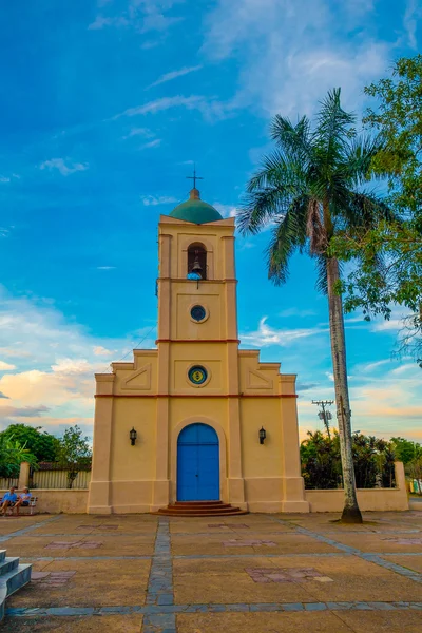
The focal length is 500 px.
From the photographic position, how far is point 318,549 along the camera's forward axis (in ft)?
34.2

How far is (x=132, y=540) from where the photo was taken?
11727 millimetres

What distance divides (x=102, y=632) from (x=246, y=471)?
47.2ft

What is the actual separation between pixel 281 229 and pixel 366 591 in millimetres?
12527

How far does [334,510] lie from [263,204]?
11.7 m

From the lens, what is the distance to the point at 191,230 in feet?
71.6

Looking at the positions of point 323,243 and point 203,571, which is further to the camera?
point 323,243

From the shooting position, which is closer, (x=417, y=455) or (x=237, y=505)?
(x=237, y=505)

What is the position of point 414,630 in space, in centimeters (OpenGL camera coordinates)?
(214, -330, -529)

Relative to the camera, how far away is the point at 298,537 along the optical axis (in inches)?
476

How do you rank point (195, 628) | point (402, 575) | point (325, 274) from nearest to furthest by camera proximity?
point (195, 628)
point (402, 575)
point (325, 274)

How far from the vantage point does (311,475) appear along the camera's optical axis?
68.2 feet

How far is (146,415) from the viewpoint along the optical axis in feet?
63.7

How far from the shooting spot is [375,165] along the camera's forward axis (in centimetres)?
878

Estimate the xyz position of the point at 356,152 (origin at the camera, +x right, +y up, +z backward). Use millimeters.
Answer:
(4729, 5349, -16406)

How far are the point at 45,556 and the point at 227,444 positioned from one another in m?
10.4

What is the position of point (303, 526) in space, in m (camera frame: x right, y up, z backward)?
(2.62, -5.98, -14.30)

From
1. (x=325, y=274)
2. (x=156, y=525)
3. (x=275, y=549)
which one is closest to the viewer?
(x=275, y=549)

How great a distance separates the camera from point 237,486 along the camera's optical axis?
18.7 meters

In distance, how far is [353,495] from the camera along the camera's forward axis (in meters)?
15.3

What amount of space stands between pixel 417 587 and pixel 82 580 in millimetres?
4844

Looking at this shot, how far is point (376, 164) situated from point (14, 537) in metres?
11.6

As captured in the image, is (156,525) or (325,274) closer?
(156,525)
